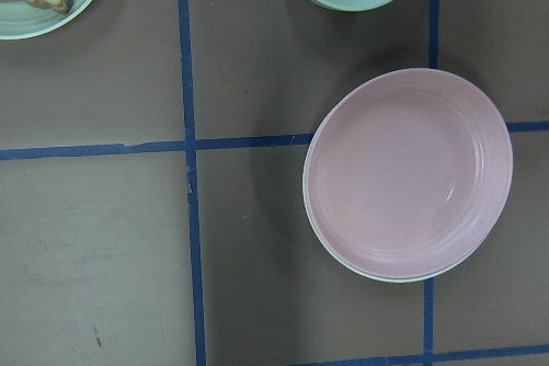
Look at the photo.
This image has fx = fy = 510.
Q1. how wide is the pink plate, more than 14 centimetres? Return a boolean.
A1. true

